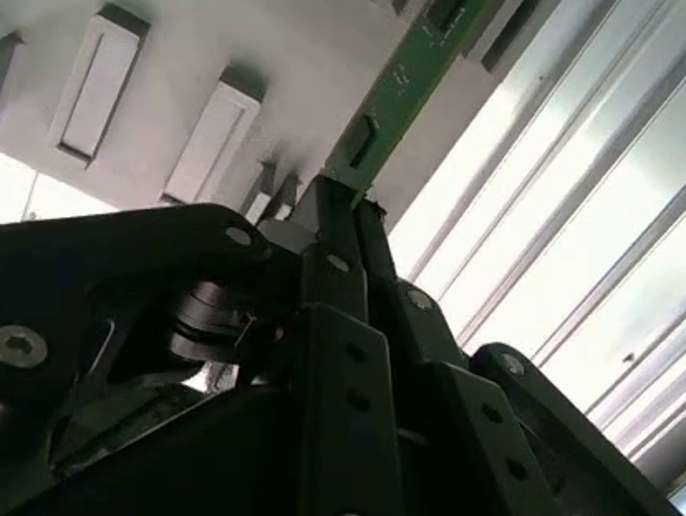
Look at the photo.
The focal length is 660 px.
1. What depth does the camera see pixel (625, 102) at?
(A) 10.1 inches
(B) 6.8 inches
(A)
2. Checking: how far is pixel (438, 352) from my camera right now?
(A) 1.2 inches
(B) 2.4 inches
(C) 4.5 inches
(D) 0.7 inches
(C)
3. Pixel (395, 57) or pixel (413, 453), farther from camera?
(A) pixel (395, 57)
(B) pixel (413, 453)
(A)
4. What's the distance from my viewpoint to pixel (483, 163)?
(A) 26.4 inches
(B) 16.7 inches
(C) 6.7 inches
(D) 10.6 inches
(D)
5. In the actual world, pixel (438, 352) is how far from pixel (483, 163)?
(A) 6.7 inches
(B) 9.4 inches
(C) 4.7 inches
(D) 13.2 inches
(A)
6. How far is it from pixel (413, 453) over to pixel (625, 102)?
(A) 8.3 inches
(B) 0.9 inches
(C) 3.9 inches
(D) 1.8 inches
(A)
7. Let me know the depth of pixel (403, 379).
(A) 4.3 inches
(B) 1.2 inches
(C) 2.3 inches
(A)
